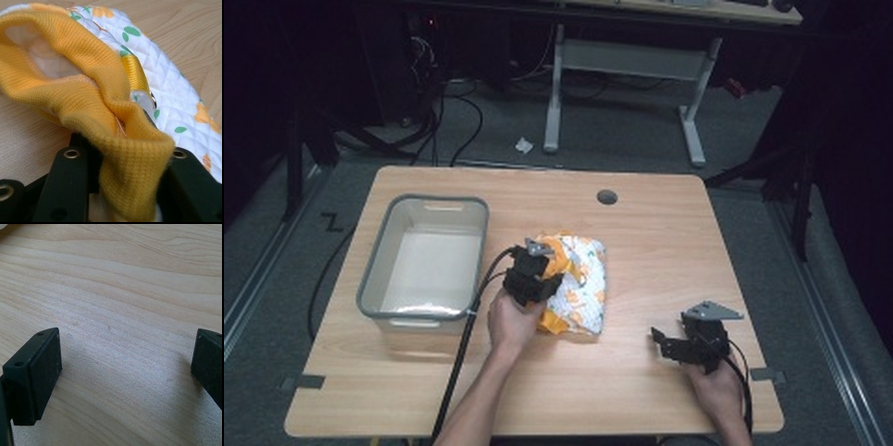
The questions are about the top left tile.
Q: does point (64, 171) sit further than 31 mm away from the lens
Yes or no?
A: yes
Q: How far away does the ribbed yellow cuff at (82, 93) sit from the point where this was shot, in mm? Digits only.
A: 81
Q: Distance of point (101, 96) from the lens, in mm? Digits only.
A: 85
Q: Looking at this photo, what's the depth of point (54, 155), in mm? Digits only.
A: 146
Q: What's the distance from my viewpoint to point (115, 180), in mm? Digits only.
A: 71
Q: Need depth of point (165, 177) from the camera. In mm, please. Digits only.
A: 71
Q: I need to know if point (67, 98) is closer than 200 mm to the camera. Yes or no?
A: yes
Q: So how far away from us is point (11, 82) in this picture, in mm? Digits only.
A: 84
